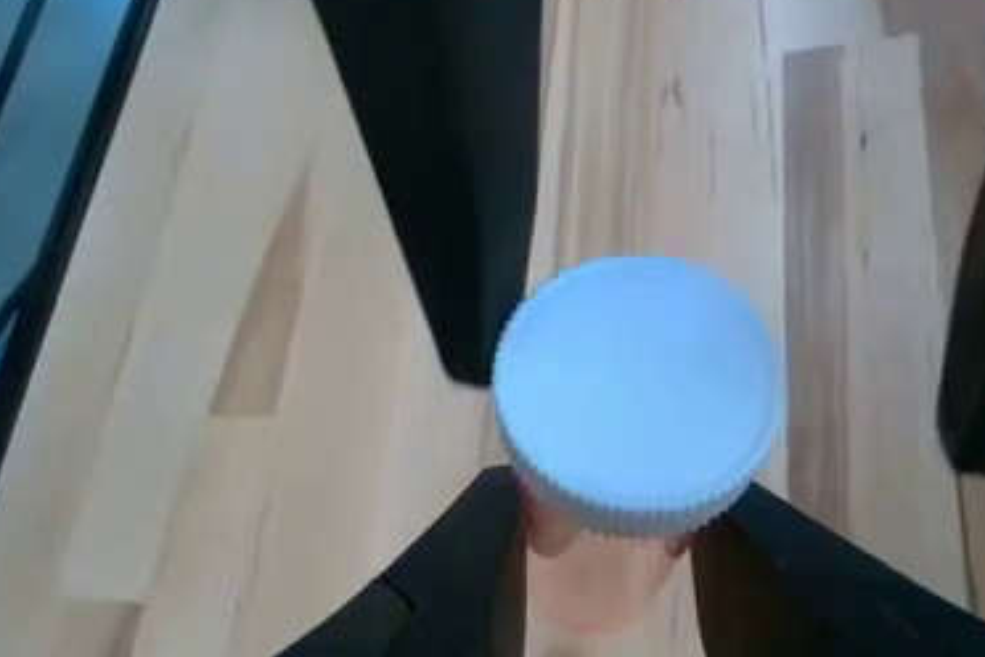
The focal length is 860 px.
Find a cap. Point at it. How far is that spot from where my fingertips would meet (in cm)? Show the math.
Where the fingertips would meet: pixel (617, 499), depth ≈ 10.9 cm
Cap: pixel (636, 364), depth ≈ 7.5 cm
Ahead = object depth − fingertip depth = 7.5 − 10.9 = -3.4 cm
Right of the fingertips ≈ -0.2 cm
Down from the fingertips ≈ -1.7 cm
Total distance = √(ahead² + right² + down²) = √((-3.4)² + (-0.2)² + (-1.7)²) = 3.8 cm
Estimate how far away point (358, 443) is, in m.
0.300
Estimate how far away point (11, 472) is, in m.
0.351
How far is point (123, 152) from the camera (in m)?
0.408
